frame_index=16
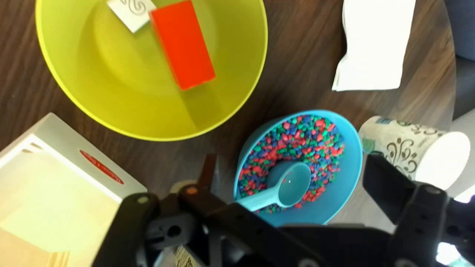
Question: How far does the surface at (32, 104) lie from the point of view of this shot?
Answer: about 25.8 centimetres

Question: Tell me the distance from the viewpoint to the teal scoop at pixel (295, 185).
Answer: about 35.5 centimetres

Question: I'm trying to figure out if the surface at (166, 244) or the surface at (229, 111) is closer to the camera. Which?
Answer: the surface at (166, 244)

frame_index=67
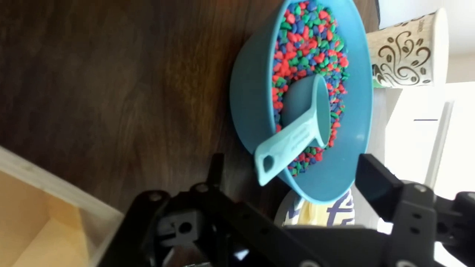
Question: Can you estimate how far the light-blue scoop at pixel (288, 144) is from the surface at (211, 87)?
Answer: about 8.4 centimetres

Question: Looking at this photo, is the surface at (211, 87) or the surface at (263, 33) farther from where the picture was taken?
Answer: the surface at (211, 87)

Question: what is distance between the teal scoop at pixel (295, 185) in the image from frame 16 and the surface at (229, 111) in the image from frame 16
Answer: about 15.2 centimetres

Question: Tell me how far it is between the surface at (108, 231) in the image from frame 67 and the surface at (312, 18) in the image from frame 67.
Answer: about 21.1 centimetres

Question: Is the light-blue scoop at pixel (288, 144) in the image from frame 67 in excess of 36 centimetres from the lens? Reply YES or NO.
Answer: NO

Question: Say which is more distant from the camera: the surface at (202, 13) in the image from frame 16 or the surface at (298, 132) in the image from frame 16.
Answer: the surface at (298, 132) in the image from frame 16

